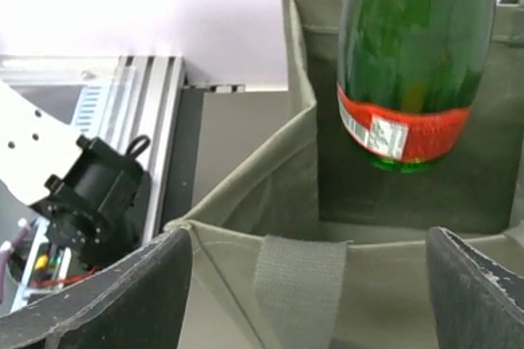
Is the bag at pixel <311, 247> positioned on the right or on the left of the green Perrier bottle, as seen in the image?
left
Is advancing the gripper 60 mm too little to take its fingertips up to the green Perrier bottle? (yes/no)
yes
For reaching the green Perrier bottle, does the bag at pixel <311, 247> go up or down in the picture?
up
